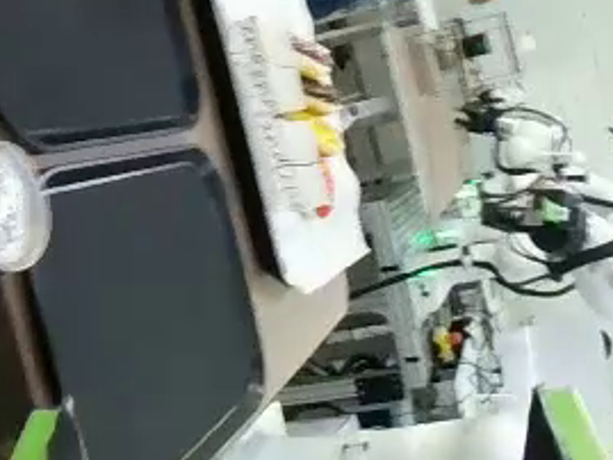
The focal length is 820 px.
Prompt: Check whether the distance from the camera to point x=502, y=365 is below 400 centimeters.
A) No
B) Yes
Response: B

